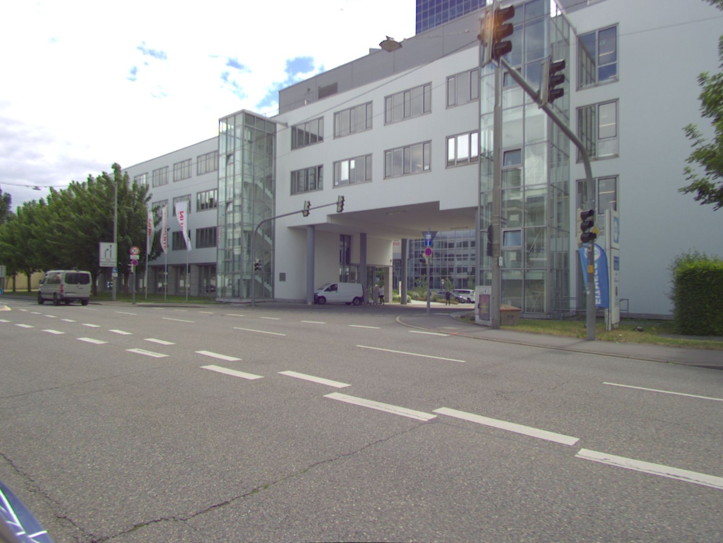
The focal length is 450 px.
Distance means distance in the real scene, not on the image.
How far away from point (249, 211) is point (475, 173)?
65.6ft

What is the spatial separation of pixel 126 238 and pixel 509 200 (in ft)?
106

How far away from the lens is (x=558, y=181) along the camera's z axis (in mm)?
20699

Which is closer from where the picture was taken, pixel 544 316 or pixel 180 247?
pixel 544 316

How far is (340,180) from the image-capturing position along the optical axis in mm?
35430

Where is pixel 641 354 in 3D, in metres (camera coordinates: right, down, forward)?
(5.60, 1.61, 9.05)

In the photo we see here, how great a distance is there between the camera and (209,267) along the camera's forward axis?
45.2 meters

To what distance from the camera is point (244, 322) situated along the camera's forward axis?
1493 centimetres

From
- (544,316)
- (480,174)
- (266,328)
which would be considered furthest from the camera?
(480,174)

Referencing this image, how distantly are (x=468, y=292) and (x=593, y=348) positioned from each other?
183ft

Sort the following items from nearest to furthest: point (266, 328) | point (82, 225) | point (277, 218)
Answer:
point (266, 328) → point (277, 218) → point (82, 225)

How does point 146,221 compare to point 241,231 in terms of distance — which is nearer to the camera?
point 241,231

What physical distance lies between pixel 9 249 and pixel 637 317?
64.3 metres

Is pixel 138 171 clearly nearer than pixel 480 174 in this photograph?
No

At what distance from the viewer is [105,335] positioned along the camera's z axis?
10.7 m

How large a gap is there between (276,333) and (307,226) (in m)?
28.1

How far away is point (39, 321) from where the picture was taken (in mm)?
14243

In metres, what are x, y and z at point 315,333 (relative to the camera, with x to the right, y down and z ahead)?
(-1.21, 1.57, 11.75)

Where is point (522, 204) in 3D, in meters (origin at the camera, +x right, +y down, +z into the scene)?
(7.98, -3.24, 22.43)

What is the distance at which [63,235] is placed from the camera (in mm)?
40893

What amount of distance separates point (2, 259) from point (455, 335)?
225 ft

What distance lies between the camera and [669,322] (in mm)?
15980

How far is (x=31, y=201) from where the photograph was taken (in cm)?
6124
